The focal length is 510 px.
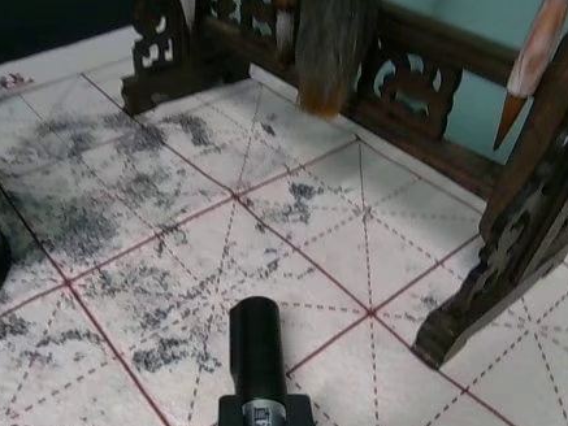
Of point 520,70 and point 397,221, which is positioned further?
point 397,221

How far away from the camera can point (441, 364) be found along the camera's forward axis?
0.211 metres

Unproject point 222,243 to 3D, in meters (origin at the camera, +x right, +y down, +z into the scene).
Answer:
(-0.032, 0.016, 0.262)

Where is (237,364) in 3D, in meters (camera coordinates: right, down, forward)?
(-0.016, 0.051, 0.169)

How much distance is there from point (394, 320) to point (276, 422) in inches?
3.77

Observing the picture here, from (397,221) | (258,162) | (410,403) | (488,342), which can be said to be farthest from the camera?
(258,162)

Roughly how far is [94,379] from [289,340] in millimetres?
83

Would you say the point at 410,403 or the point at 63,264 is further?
the point at 63,264

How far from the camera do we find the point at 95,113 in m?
0.353

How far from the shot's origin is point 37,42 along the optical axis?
1.431 feet

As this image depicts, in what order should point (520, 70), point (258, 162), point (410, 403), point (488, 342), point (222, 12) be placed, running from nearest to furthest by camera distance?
point (520, 70), point (410, 403), point (488, 342), point (258, 162), point (222, 12)

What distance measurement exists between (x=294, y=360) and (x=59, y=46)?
36.1cm

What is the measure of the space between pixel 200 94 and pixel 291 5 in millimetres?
142

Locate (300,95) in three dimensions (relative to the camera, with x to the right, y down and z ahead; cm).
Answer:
(0.8, -5.5, 24.7)

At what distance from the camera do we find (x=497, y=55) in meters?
0.194

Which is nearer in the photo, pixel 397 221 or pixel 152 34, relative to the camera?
pixel 397 221

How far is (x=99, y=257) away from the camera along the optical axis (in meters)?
0.249

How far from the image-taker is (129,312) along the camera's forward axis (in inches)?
8.85

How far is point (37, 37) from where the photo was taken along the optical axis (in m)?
0.445

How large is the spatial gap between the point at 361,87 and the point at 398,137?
30 mm

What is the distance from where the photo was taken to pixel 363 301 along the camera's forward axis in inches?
9.39

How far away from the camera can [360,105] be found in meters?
0.253

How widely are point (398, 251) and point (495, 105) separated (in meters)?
0.132
